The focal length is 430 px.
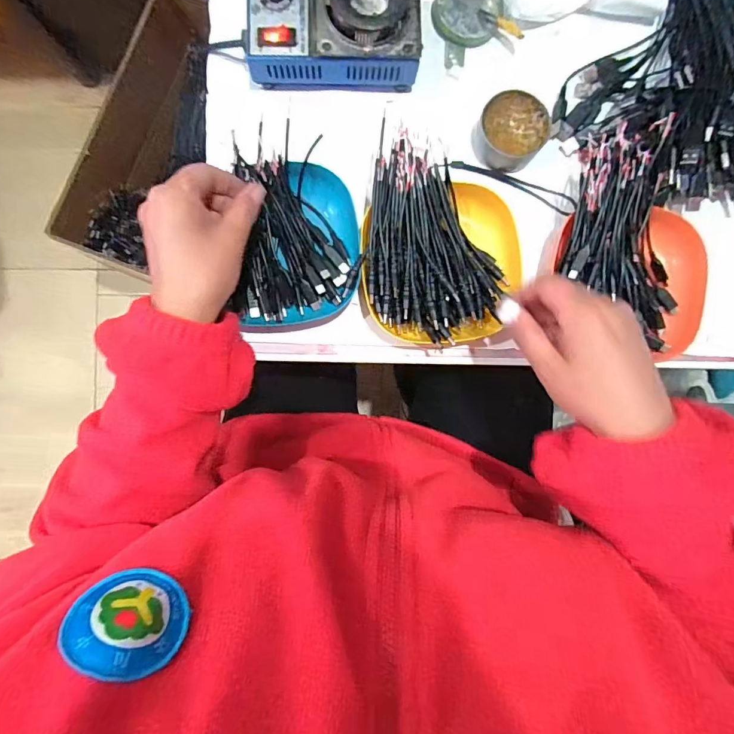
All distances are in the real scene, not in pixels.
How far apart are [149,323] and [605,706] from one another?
1.044 feet

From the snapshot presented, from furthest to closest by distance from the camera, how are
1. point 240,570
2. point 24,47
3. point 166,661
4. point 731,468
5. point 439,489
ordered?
1. point 24,47
2. point 439,489
3. point 731,468
4. point 240,570
5. point 166,661

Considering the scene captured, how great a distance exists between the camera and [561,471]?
0.307 metres

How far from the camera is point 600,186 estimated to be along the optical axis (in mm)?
369

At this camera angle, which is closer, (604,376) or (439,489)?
(604,376)

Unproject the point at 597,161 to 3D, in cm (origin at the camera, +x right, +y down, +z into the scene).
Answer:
(19.7, -17.6, 37.0)

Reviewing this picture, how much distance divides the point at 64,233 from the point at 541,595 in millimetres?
782

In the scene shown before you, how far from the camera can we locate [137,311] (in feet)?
0.957

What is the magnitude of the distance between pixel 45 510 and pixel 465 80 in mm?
511

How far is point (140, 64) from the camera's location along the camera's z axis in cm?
68.1

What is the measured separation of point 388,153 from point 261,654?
1.166 feet

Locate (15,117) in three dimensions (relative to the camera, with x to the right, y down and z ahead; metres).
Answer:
(-0.713, -0.505, 0.865)

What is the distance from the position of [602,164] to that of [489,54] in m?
0.161

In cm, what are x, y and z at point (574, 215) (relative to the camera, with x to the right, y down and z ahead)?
(18.1, -13.2, 37.8)

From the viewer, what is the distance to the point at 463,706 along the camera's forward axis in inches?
7.51

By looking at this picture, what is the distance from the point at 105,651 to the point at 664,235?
50.2 cm

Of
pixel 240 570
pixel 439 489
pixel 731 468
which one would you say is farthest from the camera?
pixel 439 489

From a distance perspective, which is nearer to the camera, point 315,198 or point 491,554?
point 491,554

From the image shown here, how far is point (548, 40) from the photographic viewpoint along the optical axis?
41.6 centimetres

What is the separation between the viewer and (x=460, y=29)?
1.367ft

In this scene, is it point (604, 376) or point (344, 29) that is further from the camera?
point (344, 29)

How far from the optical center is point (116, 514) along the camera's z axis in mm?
288

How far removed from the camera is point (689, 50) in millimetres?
391
